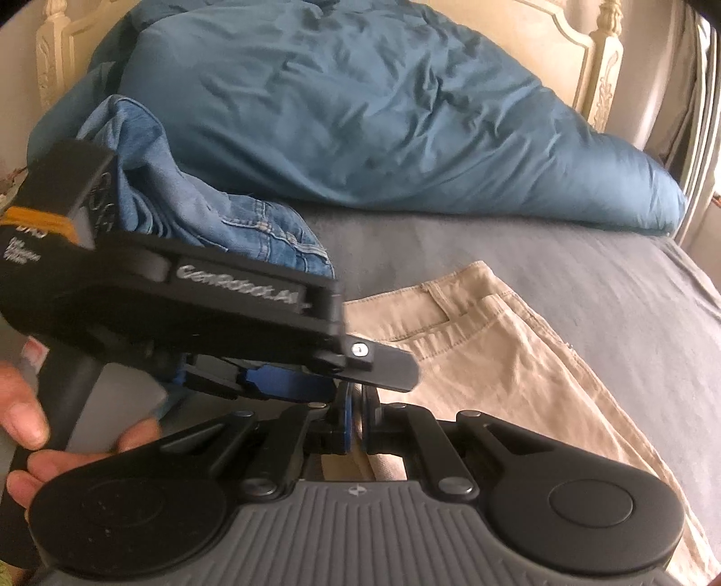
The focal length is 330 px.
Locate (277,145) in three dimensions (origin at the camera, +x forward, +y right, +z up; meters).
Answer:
(0.310, -0.081, 0.168)

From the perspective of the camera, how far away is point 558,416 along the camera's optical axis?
0.183m

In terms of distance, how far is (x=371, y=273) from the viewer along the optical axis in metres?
0.307

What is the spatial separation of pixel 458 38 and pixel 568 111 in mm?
266

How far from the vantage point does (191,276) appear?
0.249ft

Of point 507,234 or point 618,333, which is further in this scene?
point 507,234

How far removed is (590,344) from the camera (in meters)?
0.260

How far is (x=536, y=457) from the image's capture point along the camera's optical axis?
64 millimetres

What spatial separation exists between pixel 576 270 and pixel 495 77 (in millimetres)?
342

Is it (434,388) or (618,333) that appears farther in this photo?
(618,333)

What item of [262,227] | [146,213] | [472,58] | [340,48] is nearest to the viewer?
[146,213]

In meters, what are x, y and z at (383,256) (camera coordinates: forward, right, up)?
(0.325, 0.026, 0.052)

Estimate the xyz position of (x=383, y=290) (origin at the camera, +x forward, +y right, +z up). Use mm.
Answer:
(291, 23, 16)

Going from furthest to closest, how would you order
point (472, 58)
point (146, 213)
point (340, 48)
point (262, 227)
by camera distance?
point (472, 58)
point (340, 48)
point (262, 227)
point (146, 213)

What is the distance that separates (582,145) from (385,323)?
44.6 centimetres

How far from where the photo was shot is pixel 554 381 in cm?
19.8

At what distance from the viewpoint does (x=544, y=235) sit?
394 millimetres

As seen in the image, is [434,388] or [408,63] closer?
[434,388]

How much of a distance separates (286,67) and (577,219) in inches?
17.76

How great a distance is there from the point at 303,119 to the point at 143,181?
195 millimetres

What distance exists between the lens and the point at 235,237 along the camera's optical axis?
0.750ft

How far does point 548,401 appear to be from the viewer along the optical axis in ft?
0.624
